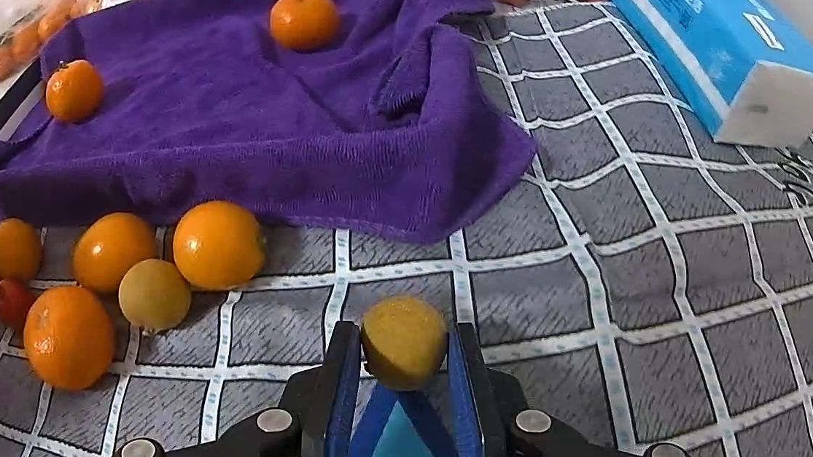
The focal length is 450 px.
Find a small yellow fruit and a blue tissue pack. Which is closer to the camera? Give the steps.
Small yellow fruit: pixel (405, 342), depth ≈ 11.1 cm
Blue tissue pack: pixel (717, 33), depth ≈ 16.2 cm
Depths: 11.1 < 16.2
Answer: small yellow fruit
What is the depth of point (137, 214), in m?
0.174
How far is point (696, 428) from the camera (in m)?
0.106
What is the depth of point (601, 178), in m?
0.173
